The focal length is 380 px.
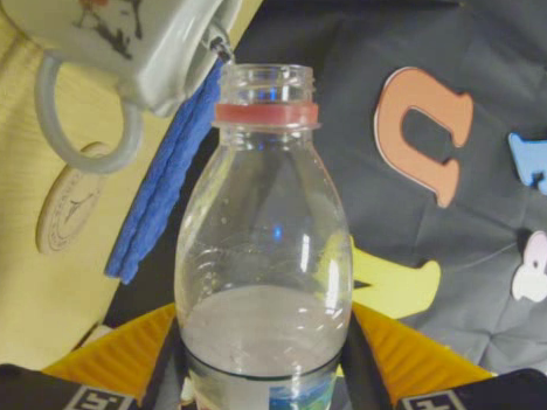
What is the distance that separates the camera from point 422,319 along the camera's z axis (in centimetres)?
81.9

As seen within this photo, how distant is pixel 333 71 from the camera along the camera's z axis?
80.7cm

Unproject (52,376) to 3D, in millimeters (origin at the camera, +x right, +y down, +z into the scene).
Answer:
(-57, 55, 77)

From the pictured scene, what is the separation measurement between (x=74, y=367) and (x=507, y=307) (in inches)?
45.57

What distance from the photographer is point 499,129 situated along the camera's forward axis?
99.6 cm

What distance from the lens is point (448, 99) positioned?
0.92 m

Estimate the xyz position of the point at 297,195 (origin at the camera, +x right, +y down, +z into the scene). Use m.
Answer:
(0.007, -0.003, 0.107)

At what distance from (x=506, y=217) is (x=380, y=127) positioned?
1.709 ft

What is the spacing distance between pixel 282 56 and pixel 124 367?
80.1cm

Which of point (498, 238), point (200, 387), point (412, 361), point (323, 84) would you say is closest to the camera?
point (412, 361)

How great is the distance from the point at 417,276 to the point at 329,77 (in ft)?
1.84

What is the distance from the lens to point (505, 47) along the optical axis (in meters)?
1.05

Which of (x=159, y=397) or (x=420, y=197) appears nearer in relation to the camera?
(x=159, y=397)

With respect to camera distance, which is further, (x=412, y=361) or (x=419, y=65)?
(x=419, y=65)

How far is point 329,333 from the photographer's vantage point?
0.11 metres

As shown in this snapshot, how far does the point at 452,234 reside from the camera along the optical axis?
0.88 metres

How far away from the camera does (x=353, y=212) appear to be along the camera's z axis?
792 millimetres

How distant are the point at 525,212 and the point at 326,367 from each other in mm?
1167

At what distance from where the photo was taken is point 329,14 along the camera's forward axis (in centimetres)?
81.9

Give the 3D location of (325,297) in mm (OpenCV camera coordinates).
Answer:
(15, 31, 108)

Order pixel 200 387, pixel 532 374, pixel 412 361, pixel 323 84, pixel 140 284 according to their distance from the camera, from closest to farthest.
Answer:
pixel 532 374 → pixel 412 361 → pixel 200 387 → pixel 140 284 → pixel 323 84

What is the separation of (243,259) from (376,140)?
0.79m

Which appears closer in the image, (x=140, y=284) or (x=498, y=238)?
(x=140, y=284)
